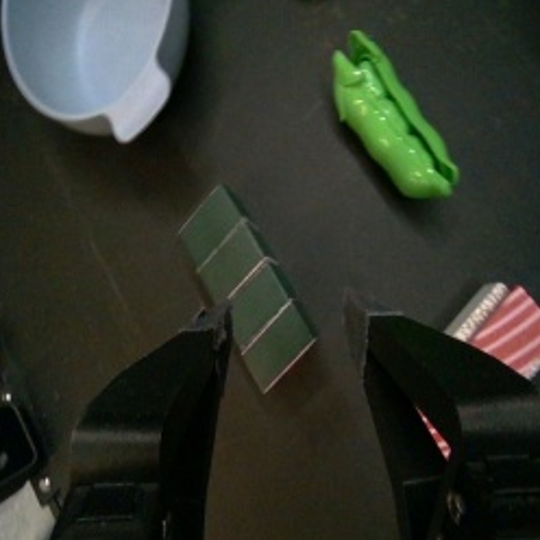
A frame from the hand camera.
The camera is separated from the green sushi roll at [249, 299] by 7.6 in.
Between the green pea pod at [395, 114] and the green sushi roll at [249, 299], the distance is 4.6 in.
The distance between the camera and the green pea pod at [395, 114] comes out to 7.8 in.
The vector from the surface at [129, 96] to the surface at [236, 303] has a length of 4.5 in.
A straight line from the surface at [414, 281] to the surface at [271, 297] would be 3.5 in long.
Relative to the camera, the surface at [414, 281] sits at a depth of 8.1 in.
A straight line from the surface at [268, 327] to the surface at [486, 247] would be 5.2 in long.
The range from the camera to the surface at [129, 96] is 8.0 in.
